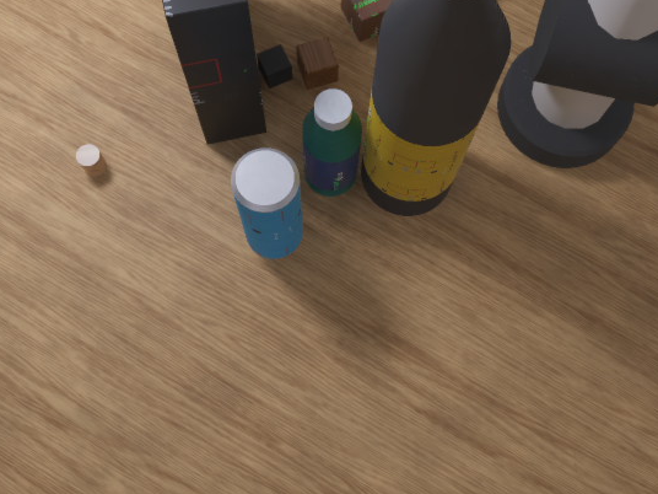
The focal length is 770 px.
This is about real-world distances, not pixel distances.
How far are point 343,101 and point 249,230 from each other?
0.432ft

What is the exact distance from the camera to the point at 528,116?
719 mm

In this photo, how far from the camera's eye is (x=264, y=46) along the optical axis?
776mm

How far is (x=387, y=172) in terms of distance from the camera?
647 mm

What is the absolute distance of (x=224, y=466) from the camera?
654mm

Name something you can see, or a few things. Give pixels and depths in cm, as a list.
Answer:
- cube (274, 66): 74.1 cm
- bottle (332, 144): 63.2 cm
- can (269, 202): 58.4 cm

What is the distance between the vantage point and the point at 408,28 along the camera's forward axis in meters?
0.488

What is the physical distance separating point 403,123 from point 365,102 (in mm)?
211

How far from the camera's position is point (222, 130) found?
0.723 metres

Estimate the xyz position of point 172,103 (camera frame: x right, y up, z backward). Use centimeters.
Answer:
(-15.3, 13.9, -75.6)

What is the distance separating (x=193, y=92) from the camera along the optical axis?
64.7 cm

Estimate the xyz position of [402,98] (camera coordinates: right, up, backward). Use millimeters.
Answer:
(50, 101, -527)

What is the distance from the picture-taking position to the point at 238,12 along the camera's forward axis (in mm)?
558
